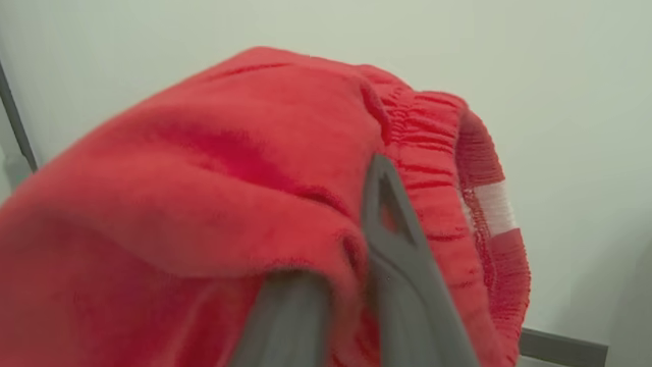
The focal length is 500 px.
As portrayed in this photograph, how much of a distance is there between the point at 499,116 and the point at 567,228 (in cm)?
16.1

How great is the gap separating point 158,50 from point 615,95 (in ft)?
1.956

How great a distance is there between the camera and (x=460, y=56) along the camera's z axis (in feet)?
1.755

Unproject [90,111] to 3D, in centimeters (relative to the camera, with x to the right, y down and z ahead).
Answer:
(-38.6, -12.0, 86.3)

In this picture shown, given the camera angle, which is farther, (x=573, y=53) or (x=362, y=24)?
(x=362, y=24)

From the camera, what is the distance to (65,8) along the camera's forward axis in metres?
0.775

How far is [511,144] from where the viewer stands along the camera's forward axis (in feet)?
1.821

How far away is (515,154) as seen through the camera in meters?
0.558

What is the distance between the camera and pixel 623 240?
1.797ft

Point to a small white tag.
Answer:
(495, 211)

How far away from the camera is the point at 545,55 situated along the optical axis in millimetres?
492

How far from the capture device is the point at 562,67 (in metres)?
0.489

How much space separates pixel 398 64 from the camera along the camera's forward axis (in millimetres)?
571

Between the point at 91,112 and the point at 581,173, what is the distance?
75.1 centimetres

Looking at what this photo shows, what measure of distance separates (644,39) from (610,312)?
34.7 centimetres

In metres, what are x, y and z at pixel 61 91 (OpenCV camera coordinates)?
(-0.437, -0.154, 0.871)
